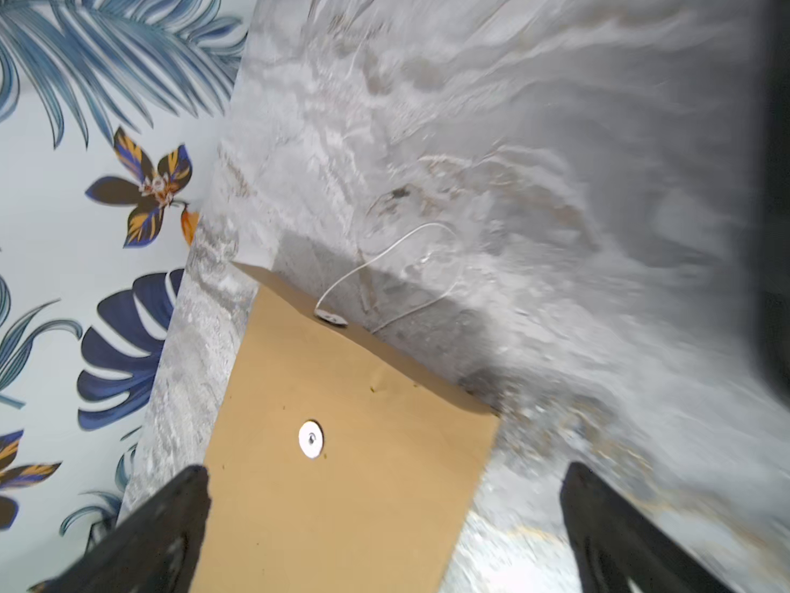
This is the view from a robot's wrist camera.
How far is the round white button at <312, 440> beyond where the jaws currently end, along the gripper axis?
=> approx. 5.1 in
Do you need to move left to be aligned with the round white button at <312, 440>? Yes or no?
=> yes
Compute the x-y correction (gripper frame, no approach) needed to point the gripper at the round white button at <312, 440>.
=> left by 2.3 in / down by 5.3 in
